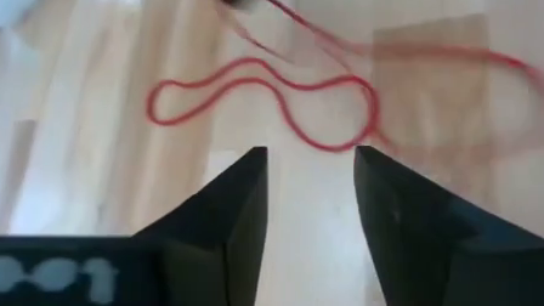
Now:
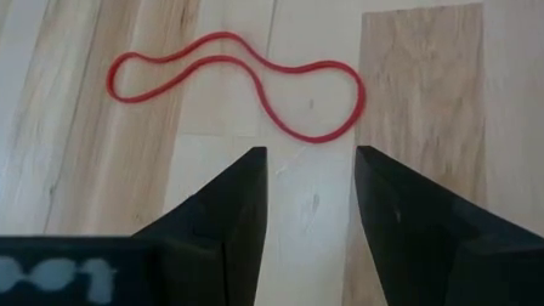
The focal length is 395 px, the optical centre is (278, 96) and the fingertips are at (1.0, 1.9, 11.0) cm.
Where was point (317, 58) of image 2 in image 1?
[334, 74]
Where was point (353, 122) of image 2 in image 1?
[368, 131]
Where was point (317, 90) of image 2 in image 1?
[335, 103]
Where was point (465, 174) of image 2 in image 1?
[476, 177]
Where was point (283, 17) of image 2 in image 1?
[301, 39]
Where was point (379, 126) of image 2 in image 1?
[393, 133]
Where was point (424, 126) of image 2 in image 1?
[434, 132]
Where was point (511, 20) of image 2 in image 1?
[513, 26]
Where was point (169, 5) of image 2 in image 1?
[200, 36]
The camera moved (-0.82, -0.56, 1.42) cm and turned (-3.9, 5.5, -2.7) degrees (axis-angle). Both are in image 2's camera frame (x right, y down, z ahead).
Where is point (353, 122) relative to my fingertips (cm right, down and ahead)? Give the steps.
In image 1: (368, 131)
Lens distortion: small
Corrected for the turn = (368, 131) rotated by (3.9, -5.5, 2.7) degrees = (328, 107)
Disparity in x = 328 - 353 = -25 px
Pixels from centre = 328 - 278 = 50 px
Depth = (focal length * move right - pixels from centre * move ahead) / disparity = (395 * (-0.82) - 50 * 1.42) / (-25) = (-323.9 - 71) / (-25) = -394.9 / (-25) = 15.8 cm
Right of the camera = (x - centre x) * depth / focal length = (353 - 278) * 15.8 / 395 = 3.0 cm
Down from the camera = (y - centre y) * depth / focal length = (122 - 96) * 15.8 / 395 = 1.0 cm
Offset = (right, down, depth) - fingertips = (3.0, 1.0, 15.8) - (1.0, 1.9, 11.0) = (2.0, -0.9, 4.8) cm
Between the fingers? no
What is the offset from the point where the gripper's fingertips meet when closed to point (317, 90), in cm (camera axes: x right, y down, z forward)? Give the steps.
In image 1: (335, 103)
Lens distortion: small
Corrected for the turn = (335, 103) rotated by (3.9, -5.5, 2.7) degrees = (297, 78)
Disparity in x = 297 - 317 = -20 px
Pixels from centre = 297 - 278 = 19 px
Depth = (focal length * move right - pixels from centre * move ahead) / disparity = (395 * (-0.82) - 19 * 1.42) / (-20) = (-323.9 - 26.98) / (-20) = -350.88 / (-20) = 17.5 cm
Right of the camera = (x - centre x) * depth / focal length = (317 - 278) * 17.5 / 395 = 1.7 cm
Down from the camera = (y - centre y) * depth / focal length = (90 - 96) * 17.5 / 395 = -0.3 cm
Offset = (right, down, depth) - fingertips = (1.7, -0.3, 17.5) - (1.0, 1.9, 11.0) = (0.7, -2.2, 6.5) cm
Between the fingers? no
